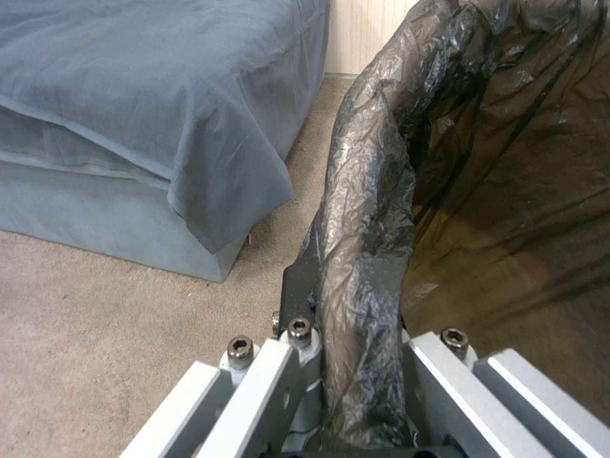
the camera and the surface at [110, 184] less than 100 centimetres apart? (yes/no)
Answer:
yes
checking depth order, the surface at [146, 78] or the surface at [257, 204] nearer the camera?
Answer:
the surface at [146, 78]
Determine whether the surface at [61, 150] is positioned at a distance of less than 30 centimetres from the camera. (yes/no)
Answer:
no
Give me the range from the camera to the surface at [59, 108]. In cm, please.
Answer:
38.5 centimetres
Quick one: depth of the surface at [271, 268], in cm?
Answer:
56.3 centimetres
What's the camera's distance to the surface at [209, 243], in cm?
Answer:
43.6 centimetres
